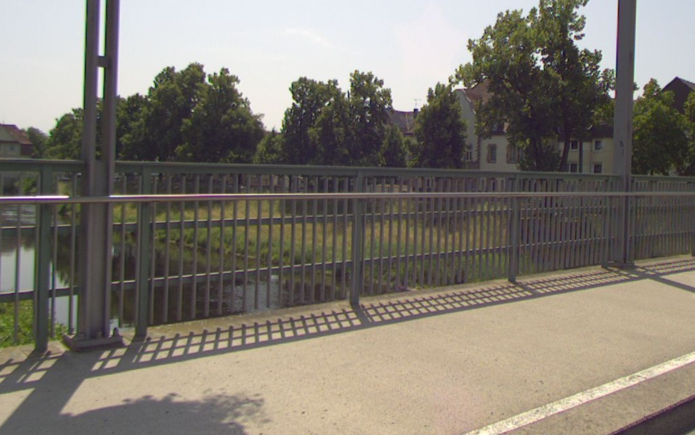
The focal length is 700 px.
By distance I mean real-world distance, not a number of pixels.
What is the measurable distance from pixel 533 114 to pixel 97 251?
2362 inches

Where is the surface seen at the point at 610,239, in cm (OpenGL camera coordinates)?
(371, -30, -963)

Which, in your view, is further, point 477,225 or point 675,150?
point 675,150

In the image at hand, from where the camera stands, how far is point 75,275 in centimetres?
508

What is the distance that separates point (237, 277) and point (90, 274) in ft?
3.96

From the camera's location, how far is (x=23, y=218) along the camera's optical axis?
4775mm

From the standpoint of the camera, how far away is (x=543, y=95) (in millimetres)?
58538

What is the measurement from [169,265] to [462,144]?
7372 centimetres

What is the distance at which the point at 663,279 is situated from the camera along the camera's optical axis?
342 inches

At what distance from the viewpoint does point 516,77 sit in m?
60.3

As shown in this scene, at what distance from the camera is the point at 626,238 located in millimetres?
9826

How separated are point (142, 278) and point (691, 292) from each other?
19.5 ft

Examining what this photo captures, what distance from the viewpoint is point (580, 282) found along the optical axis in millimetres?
8209

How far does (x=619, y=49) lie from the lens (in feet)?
31.9

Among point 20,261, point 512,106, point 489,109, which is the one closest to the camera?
point 20,261

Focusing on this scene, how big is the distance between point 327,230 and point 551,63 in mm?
62030

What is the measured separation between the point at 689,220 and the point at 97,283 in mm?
9425

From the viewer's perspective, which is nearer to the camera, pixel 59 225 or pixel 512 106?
pixel 59 225

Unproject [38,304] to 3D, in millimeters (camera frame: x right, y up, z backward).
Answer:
(-13325, -3590, -31407)

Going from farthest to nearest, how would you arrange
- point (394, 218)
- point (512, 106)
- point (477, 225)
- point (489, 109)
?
point (489, 109) → point (512, 106) → point (477, 225) → point (394, 218)

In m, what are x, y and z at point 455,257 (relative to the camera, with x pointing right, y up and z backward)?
(1.19, -0.42, -7.61)

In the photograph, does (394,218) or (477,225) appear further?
(477,225)

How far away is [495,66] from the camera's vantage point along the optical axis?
57.0 meters
